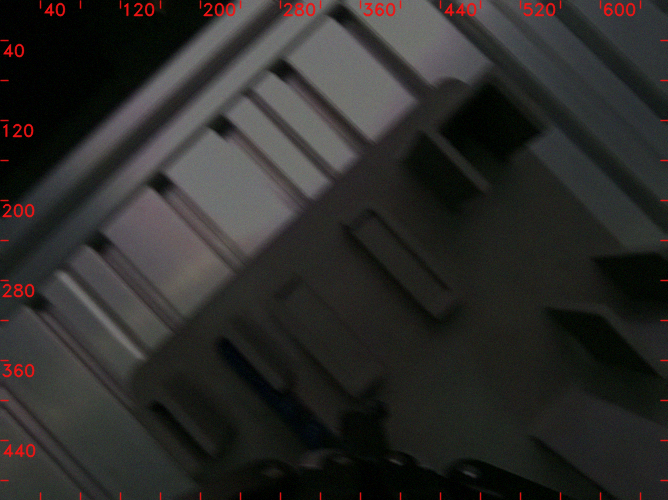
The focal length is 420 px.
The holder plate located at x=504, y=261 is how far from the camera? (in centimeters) 18.8 centimeters
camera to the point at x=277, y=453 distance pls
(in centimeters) 18.3 centimeters
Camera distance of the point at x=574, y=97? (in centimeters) 20.0 centimeters
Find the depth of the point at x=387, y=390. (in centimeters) 18.4 centimeters
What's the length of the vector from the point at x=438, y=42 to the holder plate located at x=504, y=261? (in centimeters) 10.9 centimeters
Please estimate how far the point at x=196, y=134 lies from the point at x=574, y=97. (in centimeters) 18.2 centimeters
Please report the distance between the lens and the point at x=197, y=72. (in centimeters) 19.8 centimeters
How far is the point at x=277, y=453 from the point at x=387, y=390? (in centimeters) 5.6 centimeters
